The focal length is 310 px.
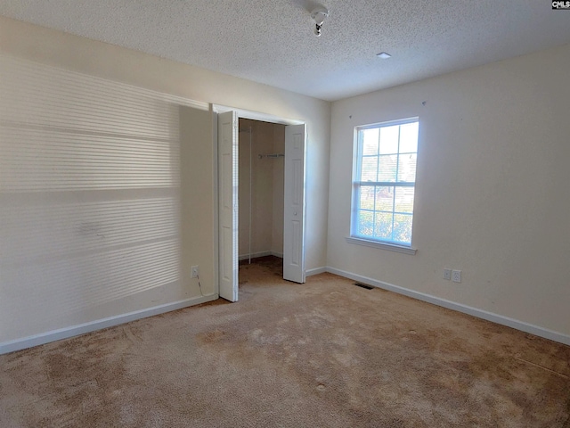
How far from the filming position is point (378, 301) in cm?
365

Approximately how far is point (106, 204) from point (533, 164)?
12.8 feet

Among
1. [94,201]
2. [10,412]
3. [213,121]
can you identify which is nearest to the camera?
[10,412]

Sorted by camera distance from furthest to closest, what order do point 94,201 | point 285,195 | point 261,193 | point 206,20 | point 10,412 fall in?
point 261,193, point 285,195, point 94,201, point 206,20, point 10,412

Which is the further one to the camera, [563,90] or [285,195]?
[285,195]

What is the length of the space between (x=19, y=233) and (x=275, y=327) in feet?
7.40

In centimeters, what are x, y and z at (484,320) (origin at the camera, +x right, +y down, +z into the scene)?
(202, 108, 319)

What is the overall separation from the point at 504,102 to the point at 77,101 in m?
3.90

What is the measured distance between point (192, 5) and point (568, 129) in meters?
3.18

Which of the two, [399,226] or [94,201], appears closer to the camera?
[94,201]

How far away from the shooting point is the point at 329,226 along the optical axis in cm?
481

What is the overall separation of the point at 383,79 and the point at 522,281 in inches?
100

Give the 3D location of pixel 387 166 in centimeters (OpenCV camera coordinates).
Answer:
(133, -62, 407)

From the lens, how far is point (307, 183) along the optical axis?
451cm

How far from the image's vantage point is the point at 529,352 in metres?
2.57

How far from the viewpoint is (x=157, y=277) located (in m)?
3.23

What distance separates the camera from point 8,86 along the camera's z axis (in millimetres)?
2387

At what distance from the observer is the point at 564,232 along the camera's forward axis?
2.72 m

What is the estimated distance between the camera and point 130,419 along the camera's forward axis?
180 centimetres

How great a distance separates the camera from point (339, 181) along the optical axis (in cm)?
462

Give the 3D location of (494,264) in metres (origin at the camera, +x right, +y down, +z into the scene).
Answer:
(2.10, 0.50, 3.15)

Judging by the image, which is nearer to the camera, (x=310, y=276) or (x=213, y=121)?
(x=213, y=121)

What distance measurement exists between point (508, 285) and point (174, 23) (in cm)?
379
